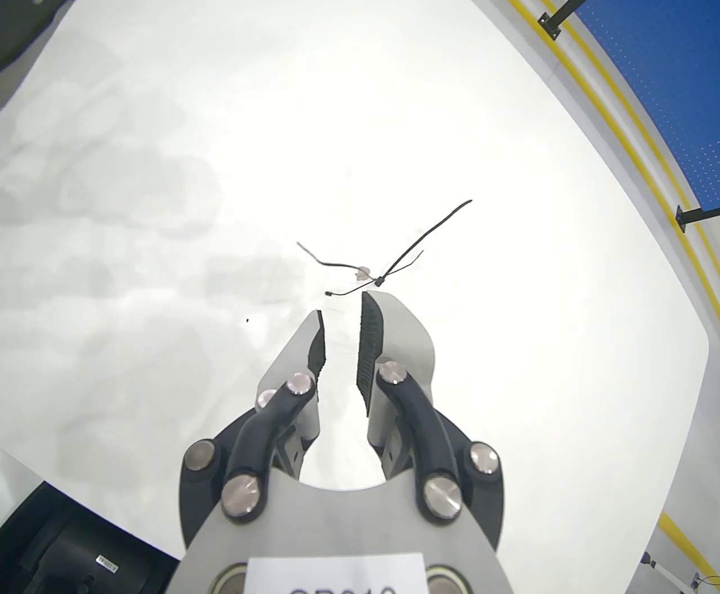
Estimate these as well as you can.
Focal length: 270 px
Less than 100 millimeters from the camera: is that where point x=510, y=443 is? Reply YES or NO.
NO
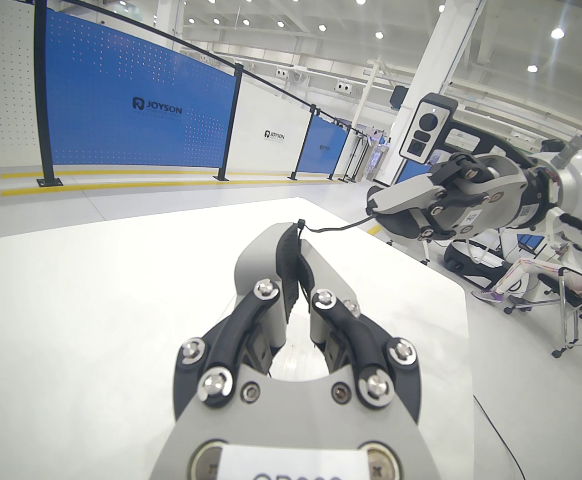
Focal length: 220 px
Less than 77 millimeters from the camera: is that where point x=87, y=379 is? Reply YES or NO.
NO
